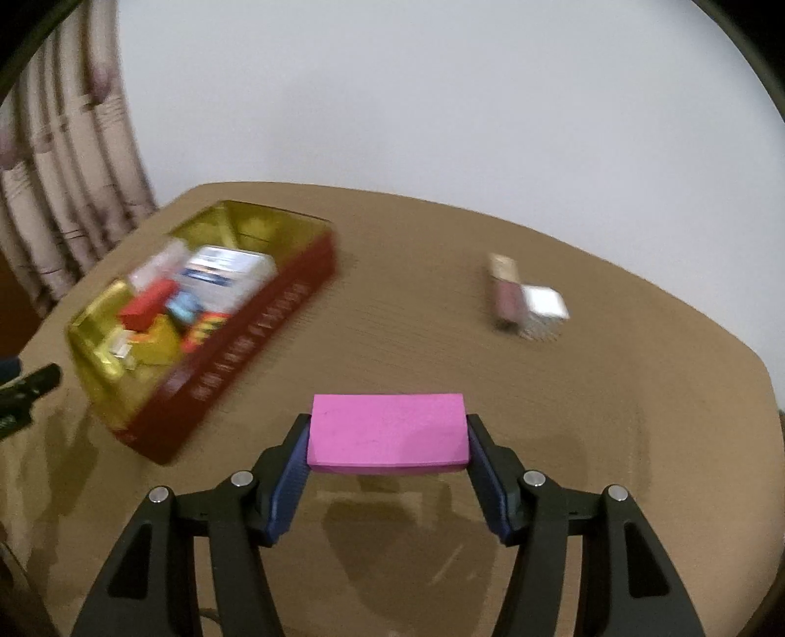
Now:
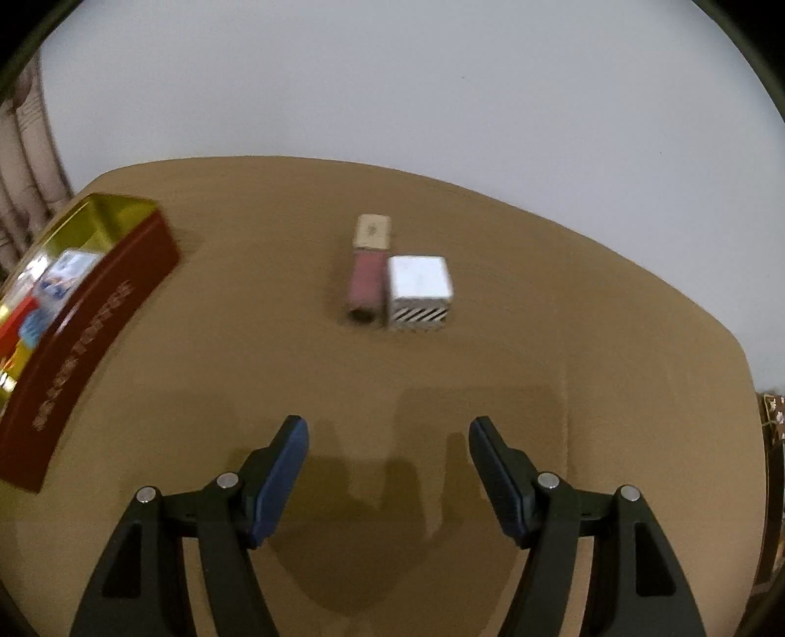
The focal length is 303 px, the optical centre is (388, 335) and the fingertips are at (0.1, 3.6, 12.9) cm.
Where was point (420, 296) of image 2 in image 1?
[550, 316]
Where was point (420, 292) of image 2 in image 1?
[550, 313]
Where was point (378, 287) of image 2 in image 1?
[518, 308]
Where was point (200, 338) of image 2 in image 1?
[376, 333]
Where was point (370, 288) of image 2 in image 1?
[513, 308]
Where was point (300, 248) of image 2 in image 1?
[447, 275]
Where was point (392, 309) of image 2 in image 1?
[529, 324]
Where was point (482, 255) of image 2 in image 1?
[579, 291]
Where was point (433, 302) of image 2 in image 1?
[557, 320]
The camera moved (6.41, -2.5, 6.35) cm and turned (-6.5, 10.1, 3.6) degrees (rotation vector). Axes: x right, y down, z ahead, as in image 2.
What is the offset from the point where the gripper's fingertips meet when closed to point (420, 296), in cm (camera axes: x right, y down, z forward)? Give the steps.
Same point in image 1: (550, 316)
Lens distortion: too large to triangulate
Depth by eye ≈ 14.7 cm
Right of the camera = (x - centre x) × depth / focal length = (420 - 388) × 14.7 / 303 = 1.6 cm
Down from the camera = (y - centre y) × depth / focal length = (296 - 335) × 14.7 / 303 = -1.9 cm
From the fingertips = (right, down, depth) - fingertips = (1.6, -1.9, 14.7) - (0.1, 3.6, 12.9) = (1.5, -5.5, 1.8) cm
Between the fingers? no
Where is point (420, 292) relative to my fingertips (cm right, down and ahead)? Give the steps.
Same point in image 1: (550, 313)
Lens distortion: too large to triangulate
Depth by eye ≈ 14.8 cm
Right of the camera = (x - centre x) × depth / focal length = (420 - 388) × 14.8 / 303 = 1.6 cm
Down from the camera = (y - centre y) × depth / focal length = (292 - 335) × 14.8 / 303 = -2.1 cm
From the fingertips = (right, down, depth) - fingertips = (1.6, -2.1, 14.8) - (0.1, 3.6, 12.9) = (1.5, -5.7, 1.9) cm
Between the fingers? no
